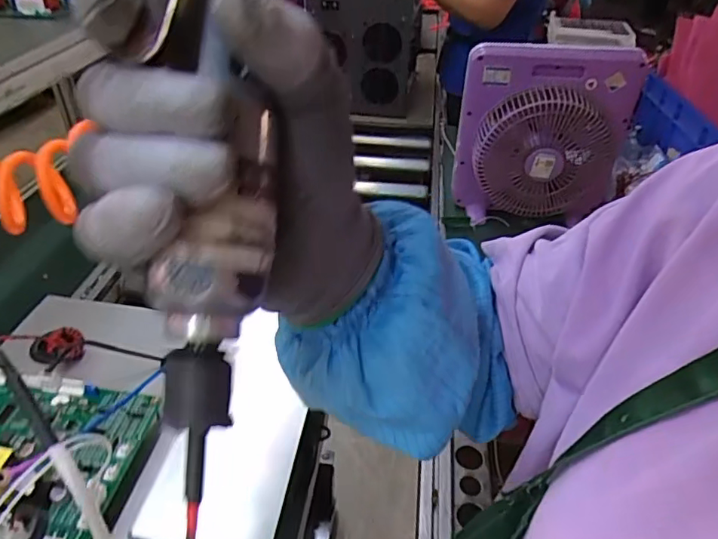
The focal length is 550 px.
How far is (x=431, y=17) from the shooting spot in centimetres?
213.3

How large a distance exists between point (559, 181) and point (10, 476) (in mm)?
989

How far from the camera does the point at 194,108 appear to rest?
14.7 cm

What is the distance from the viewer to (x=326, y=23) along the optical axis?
1384mm

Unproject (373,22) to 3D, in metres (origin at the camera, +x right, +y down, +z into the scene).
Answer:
(0.038, -0.633, 1.406)

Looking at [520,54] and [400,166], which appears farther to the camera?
[400,166]

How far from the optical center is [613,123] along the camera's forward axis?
1.023 m

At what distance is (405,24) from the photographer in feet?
4.658

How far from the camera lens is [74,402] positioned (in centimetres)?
42.4

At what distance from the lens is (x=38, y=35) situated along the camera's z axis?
3.090 feet

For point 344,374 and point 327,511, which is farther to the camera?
point 327,511

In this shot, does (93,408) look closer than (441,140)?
Yes

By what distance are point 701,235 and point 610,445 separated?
0.093 meters

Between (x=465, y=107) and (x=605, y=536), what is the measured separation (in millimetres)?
942

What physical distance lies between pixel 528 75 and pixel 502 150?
0.445 feet

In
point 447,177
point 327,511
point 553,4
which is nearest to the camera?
point 327,511

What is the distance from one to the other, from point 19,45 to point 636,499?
1.137 m

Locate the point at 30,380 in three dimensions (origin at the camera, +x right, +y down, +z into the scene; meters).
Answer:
(-0.259, 0.087, 0.432)

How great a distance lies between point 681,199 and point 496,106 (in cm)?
85.3

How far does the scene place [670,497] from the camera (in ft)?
0.633

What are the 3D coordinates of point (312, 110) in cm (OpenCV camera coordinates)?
(-1.5, -5.2, 18.1)

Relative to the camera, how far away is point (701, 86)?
1.386m

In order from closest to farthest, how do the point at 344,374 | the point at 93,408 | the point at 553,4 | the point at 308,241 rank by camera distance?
the point at 308,241 → the point at 344,374 → the point at 93,408 → the point at 553,4
